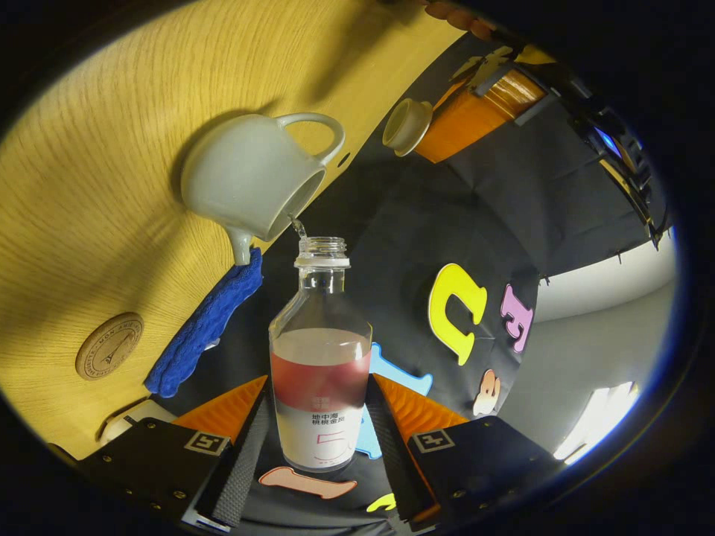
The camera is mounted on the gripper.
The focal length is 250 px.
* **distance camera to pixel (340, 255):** 125 mm.
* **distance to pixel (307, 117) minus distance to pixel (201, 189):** 36 mm.
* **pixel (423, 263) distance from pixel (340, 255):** 694 mm.
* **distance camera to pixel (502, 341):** 907 mm.
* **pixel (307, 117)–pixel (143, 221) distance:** 130 mm.
